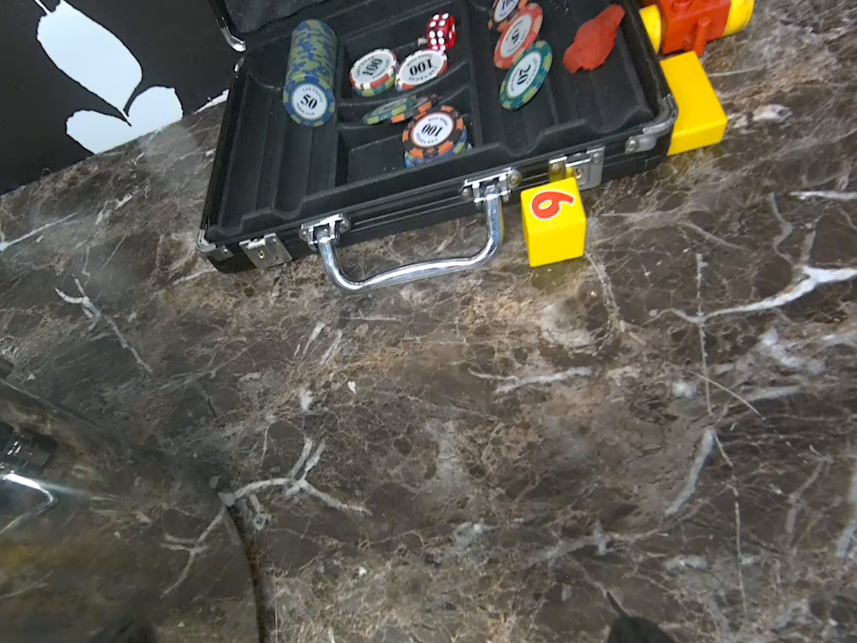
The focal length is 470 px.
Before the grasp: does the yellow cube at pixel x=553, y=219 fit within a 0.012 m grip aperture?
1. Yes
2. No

2.

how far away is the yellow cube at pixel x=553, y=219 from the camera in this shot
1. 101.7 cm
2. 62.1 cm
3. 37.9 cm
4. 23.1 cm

4.

